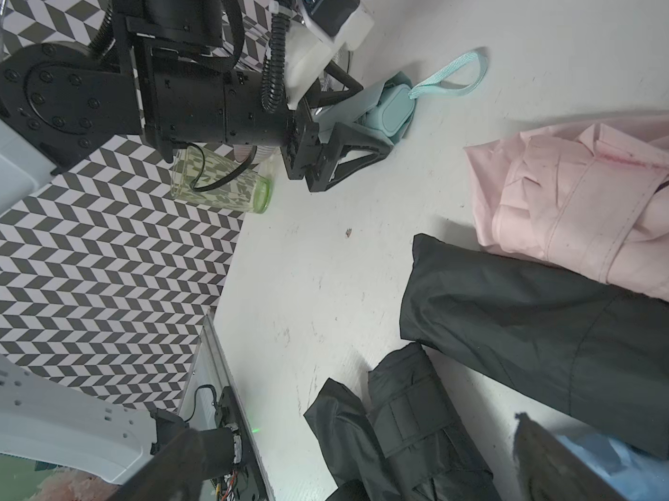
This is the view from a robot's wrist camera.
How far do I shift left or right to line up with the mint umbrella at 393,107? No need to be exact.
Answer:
6 centimetres right
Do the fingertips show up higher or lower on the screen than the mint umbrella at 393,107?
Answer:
lower
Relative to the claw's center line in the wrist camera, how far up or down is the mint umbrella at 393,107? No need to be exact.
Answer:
7 centimetres up
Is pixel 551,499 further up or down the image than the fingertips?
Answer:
down
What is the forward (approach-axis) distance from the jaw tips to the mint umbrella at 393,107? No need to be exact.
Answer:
27 centimetres
